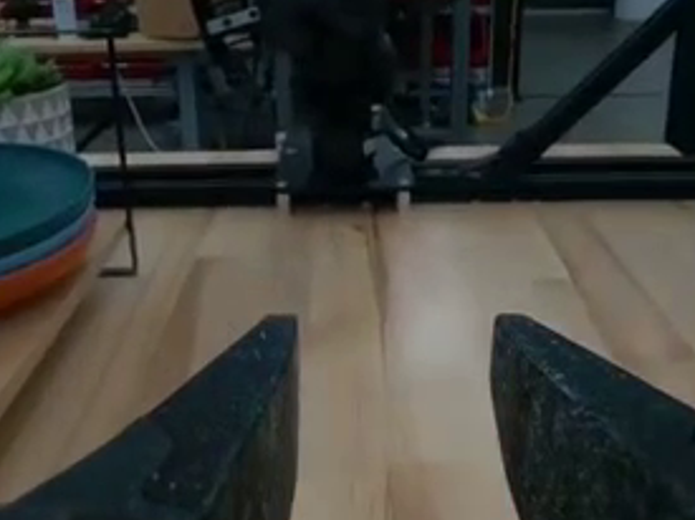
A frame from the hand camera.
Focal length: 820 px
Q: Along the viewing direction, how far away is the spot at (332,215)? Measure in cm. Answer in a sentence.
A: The spot at (332,215) has a depth from the camera of 70.2 centimeters.
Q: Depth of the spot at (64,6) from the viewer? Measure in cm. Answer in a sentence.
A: From where the picture was taken, the spot at (64,6) is about 277.0 centimeters away.
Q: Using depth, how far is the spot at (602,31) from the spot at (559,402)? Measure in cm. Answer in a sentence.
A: Taking depth into account, the spot at (602,31) and the spot at (559,402) are 460.9 centimeters apart.
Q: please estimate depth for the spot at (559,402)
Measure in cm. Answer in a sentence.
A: From the lens, the spot at (559,402) is about 8.4 centimeters away.
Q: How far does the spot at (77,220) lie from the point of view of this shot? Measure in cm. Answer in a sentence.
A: The distance from the camera to the spot at (77,220) is 46.5 centimeters.
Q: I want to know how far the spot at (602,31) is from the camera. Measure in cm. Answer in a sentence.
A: Measured from the camera, the spot at (602,31) is 431.8 centimeters away.
